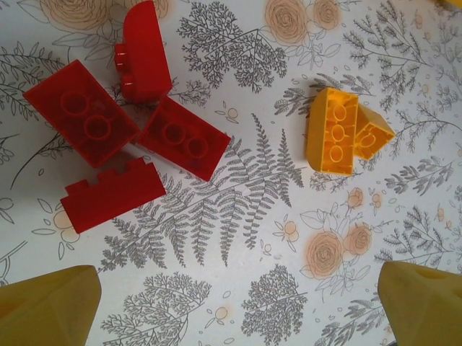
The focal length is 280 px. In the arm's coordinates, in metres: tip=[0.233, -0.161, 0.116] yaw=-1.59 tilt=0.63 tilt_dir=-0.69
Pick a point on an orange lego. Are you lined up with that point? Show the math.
Orange lego: at (334, 108)
Spot straight below the gripper: (174, 230)
Gap right in the picture ≈ 0.117 m
Gap up in the picture ≈ 0.086 m
Picture right, in the arm's axes = (cos(yaw), sin(yaw)) = (cos(-1.59), sin(-1.59)) = (-0.019, -1.000)
Picture up, in the arm's axes = (-sin(yaw), cos(yaw)) = (1.000, -0.019)
Move = gap right × picture right + gap up × picture up = 0.117 × (-0.019, -1.000) + 0.086 × (1.000, -0.019) = (0.084, -0.119) m
New position = tip + move = (0.233, -0.161) + (0.084, -0.119) = (0.317, -0.280) m
Distance to move = √(0.084² + (-0.119)²) = 0.146 m
Lined up (within 0.02 m)? 0.146 ≥ 0.02, so no
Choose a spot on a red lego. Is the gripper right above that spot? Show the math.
Red lego: at (69, 99)
Spot straight below the gripper: (174, 230)
Gap right in the picture ≈ -0.058 m
Gap up in the picture ≈ 0.076 m
Picture right, in the arm's axes = (cos(yaw), sin(yaw)) = (cos(-1.59), sin(-1.59)) = (-0.019, -1.000)
Picture up, in the arm's axes = (-sin(yaw), cos(yaw)) = (1.000, -0.019)
Move = gap right × picture right + gap up × picture up = -0.058 × (-0.019, -1.000) + 0.076 × (1.000, -0.019) = (0.077, 0.057) m
New position = tip + move = (0.233, -0.161) + (0.077, 0.057) = (0.310, -0.104) m
Distance to move = √(0.077² + 0.057²) = 0.096 m
Lined up (within 0.02 m)? 0.096 ≥ 0.02, so no
